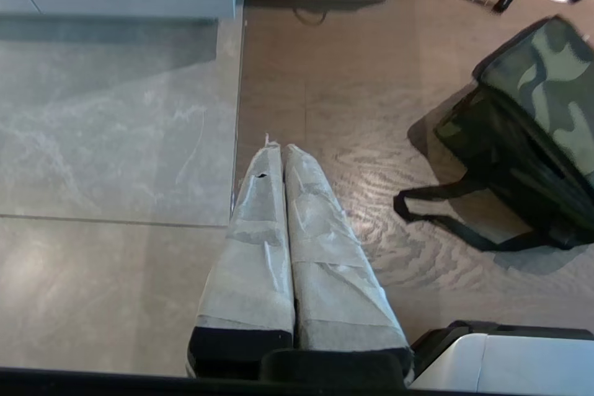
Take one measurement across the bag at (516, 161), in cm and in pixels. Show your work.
Real size ≈ 35.1 cm
Opposite edges: (516, 36), (516, 250)
Size in the image = 250 - 36 = 214 px
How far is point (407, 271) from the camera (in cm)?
67.7
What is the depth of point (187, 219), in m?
0.70
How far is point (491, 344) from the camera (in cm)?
40.8
